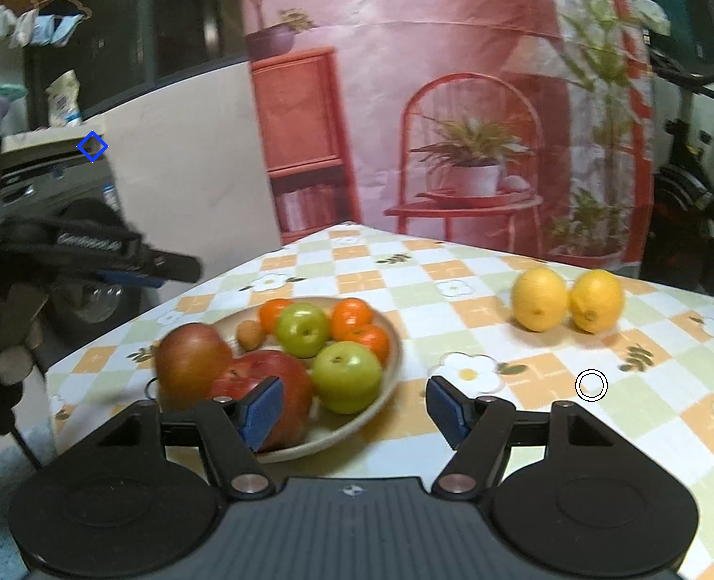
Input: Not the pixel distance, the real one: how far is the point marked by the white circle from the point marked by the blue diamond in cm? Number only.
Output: 148.2
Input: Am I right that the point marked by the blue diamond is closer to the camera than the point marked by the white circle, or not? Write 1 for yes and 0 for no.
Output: 0
